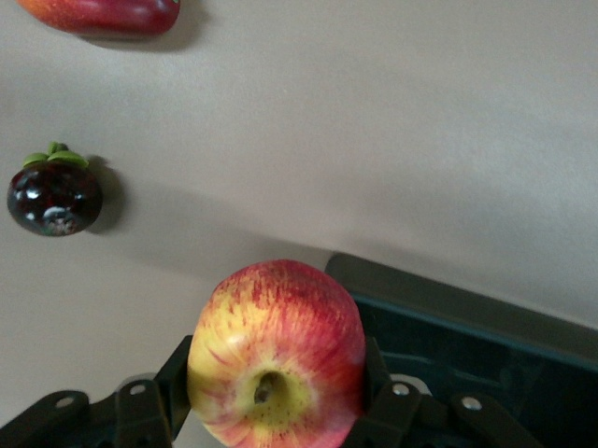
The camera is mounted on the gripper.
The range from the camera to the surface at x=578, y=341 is 253 mm.
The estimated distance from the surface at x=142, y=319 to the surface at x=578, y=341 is 351 mm.
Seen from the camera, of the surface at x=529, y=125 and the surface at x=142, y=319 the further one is the surface at x=142, y=319.
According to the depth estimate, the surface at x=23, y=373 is 354 mm from the camera.
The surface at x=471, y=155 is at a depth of 283 mm.
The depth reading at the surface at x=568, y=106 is 271 mm.
